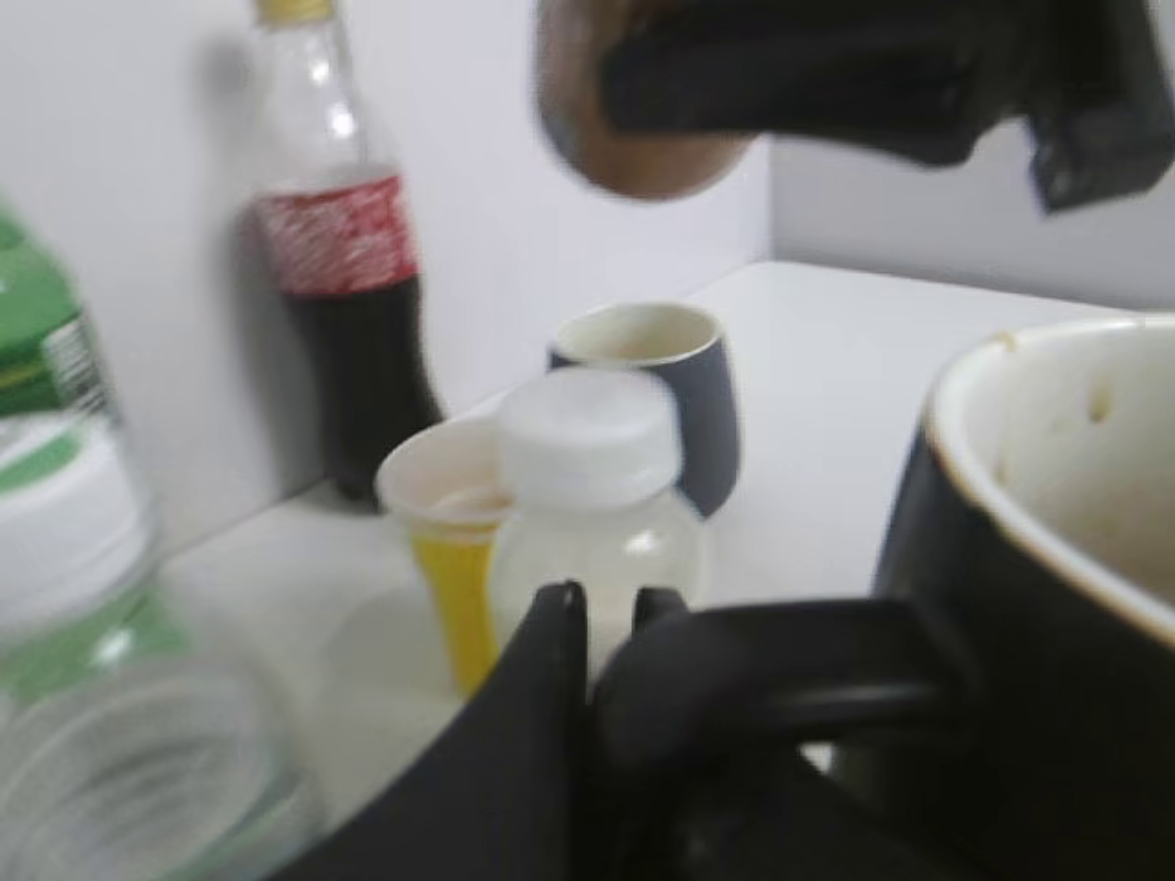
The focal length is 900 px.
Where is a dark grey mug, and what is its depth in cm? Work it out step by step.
Location: (680, 329)
Endpoints: (602, 311), (740, 448)
Size in the image = √((740 − 602)² + (448 − 311)²) = 194 px
True size ≈ 9.1 cm
Distance = focal length × true size / size in the image = 900 × 9.1 / 194 = 42.2 cm
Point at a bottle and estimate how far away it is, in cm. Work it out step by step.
Location: (333, 200)
Endpoints: (270, 261), (411, 233)
Size in the image = √((411 − 270)² + (261 − 233)²) = 144 px
True size ≈ 6.0 cm
Distance = focal length × true size / size in the image = 900 × 6.0 / 144 = 37.5 cm
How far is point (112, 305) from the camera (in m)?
0.360
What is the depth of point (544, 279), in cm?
56.1
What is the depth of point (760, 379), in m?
0.535
